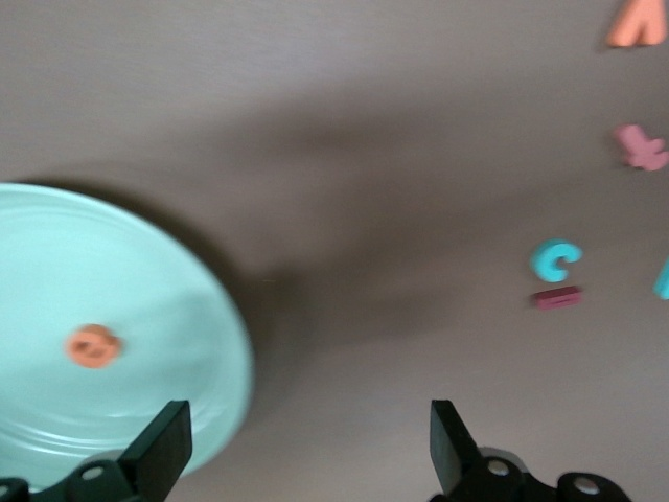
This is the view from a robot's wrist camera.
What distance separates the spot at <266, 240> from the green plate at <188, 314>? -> I get 6.1 cm.
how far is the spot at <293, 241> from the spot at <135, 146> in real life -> Roughly 9.1 cm in a straight line.
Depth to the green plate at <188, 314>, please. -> Estimated at 22.7 cm.
